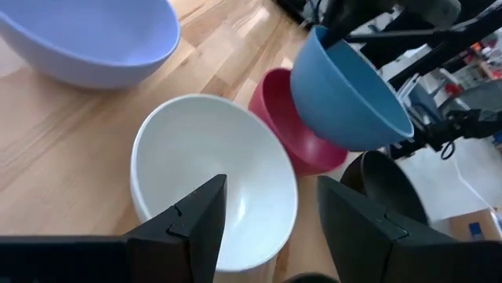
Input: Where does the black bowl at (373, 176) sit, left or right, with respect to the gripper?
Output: right
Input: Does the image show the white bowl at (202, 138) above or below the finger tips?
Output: above
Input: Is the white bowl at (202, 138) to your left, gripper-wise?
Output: yes
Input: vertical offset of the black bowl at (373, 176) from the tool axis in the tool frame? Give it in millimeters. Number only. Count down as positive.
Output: 135
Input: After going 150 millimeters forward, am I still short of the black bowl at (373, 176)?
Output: yes
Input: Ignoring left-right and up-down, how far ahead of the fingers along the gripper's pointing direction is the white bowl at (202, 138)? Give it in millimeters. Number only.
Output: 151
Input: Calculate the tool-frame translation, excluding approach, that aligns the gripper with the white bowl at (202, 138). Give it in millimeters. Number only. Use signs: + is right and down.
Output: [-62, 29]
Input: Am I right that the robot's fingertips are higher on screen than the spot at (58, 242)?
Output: yes
